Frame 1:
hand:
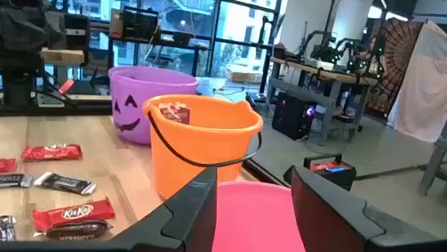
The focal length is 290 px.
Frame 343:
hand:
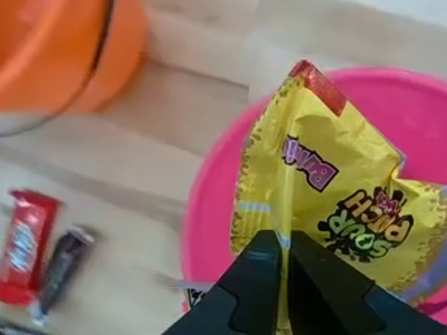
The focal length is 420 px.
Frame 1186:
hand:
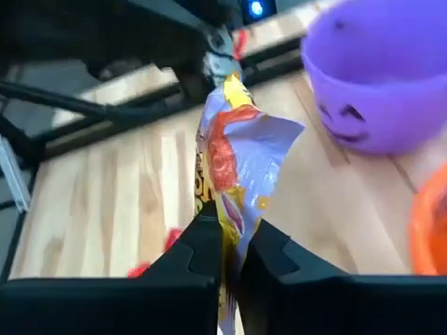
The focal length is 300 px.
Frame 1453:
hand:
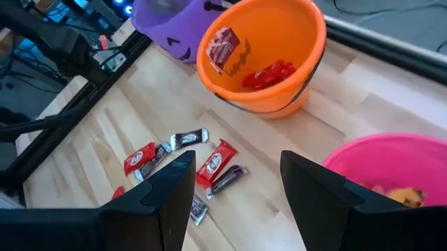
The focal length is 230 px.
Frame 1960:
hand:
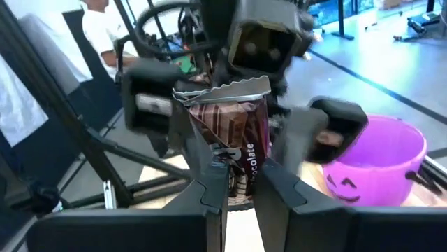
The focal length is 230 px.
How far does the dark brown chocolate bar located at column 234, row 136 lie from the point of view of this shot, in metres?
approx. 0.09 meters

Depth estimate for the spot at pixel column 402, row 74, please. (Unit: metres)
approx. 2.51 meters

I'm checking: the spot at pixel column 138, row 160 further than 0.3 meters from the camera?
yes

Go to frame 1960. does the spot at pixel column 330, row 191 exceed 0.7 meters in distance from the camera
no

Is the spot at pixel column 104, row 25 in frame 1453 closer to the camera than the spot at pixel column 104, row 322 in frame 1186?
no

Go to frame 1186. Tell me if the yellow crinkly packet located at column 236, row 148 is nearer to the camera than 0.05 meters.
no

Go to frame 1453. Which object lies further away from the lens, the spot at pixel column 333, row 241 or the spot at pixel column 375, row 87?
the spot at pixel column 375, row 87

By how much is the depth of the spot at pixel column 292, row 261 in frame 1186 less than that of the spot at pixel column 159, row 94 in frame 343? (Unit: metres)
0.25 meters

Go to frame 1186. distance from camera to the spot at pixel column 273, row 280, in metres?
approx. 0.06 meters

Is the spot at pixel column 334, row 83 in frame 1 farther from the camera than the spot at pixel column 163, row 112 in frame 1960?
yes

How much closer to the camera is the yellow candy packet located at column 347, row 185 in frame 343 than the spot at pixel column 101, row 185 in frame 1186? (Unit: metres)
0.41 meters

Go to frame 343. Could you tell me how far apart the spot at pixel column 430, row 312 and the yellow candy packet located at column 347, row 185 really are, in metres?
approx. 0.16 meters

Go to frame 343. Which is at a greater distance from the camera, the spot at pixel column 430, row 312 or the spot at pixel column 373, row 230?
the spot at pixel column 430, row 312

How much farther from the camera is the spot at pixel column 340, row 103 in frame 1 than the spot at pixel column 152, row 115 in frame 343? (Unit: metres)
3.25 meters

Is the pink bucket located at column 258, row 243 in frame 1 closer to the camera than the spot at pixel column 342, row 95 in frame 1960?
yes

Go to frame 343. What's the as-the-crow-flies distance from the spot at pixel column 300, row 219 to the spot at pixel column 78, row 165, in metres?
approx. 0.26 meters

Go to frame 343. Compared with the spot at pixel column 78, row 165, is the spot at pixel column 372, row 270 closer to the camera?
yes

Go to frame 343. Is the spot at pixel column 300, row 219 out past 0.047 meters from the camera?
yes

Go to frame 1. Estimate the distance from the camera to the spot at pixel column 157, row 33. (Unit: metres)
approx. 4.40 meters

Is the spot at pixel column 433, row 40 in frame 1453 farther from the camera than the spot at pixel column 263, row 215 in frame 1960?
yes

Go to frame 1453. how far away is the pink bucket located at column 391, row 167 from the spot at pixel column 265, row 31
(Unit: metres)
approx. 0.25 meters

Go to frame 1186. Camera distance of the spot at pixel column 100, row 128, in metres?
approx. 0.58 meters

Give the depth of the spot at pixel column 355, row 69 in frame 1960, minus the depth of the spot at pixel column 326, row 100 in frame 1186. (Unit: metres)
2.62 meters

